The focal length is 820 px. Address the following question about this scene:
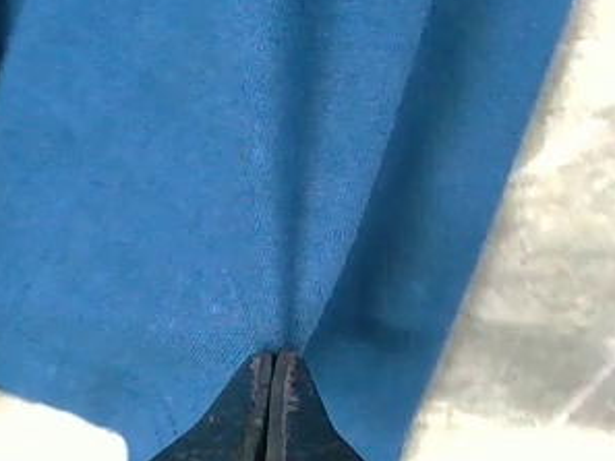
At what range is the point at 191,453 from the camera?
3.80 inches

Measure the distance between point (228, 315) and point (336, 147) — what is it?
4.2 cm

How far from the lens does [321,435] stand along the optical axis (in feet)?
0.34

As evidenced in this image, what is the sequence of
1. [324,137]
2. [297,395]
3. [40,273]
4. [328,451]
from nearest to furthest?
[328,451]
[297,395]
[324,137]
[40,273]

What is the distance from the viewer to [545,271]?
170mm

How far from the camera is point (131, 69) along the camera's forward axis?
6.42 inches

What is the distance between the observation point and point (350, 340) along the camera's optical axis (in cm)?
17.6

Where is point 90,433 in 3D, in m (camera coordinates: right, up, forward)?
(-0.056, -0.052, 0.205)

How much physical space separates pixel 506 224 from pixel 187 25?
75mm

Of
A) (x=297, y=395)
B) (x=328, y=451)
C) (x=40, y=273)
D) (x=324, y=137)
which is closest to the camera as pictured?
(x=328, y=451)

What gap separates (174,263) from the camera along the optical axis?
0.17 meters

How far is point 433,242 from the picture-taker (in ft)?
0.55

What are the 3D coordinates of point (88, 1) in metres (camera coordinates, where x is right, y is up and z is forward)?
(-0.043, 0.045, 0.161)

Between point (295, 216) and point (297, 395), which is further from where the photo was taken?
point (295, 216)

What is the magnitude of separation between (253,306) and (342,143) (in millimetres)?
38

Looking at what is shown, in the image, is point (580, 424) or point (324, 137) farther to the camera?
point (580, 424)

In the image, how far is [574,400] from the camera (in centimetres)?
17.9

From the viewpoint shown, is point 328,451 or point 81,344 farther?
point 81,344

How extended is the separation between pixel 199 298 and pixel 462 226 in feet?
0.19

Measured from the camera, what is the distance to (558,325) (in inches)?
6.82

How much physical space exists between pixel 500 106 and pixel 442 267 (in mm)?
35

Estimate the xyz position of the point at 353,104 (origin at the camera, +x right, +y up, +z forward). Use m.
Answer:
(0.009, 0.024, 0.155)

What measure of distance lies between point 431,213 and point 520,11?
0.04 meters
